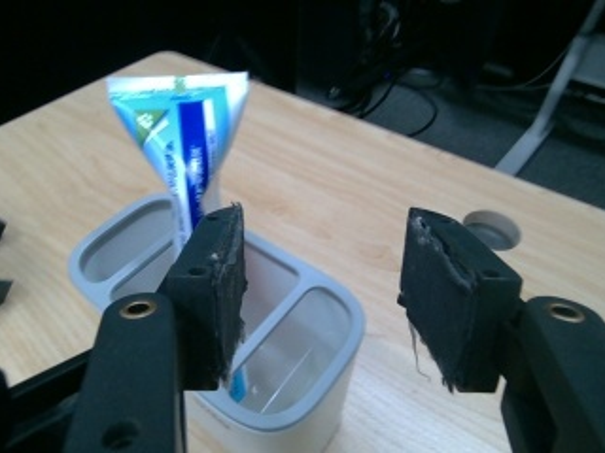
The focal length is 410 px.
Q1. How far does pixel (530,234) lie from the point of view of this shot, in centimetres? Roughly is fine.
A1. About 37 cm.

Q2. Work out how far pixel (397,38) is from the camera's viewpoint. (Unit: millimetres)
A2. Looks like 1713 mm.

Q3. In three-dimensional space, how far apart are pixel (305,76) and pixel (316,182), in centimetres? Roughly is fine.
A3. Approximately 152 cm.

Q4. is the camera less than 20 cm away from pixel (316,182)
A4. No

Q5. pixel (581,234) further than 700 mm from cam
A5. No

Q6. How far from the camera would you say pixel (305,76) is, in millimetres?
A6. Roughly 1806 mm from the viewpoint.

